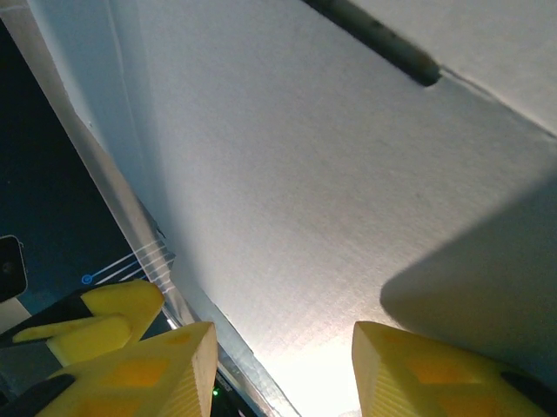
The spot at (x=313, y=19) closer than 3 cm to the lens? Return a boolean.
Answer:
False
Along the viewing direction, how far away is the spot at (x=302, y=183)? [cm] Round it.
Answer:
9
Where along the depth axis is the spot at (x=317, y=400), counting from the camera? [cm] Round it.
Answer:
18
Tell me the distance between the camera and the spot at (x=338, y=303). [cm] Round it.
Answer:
11
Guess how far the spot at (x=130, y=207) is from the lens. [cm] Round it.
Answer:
37
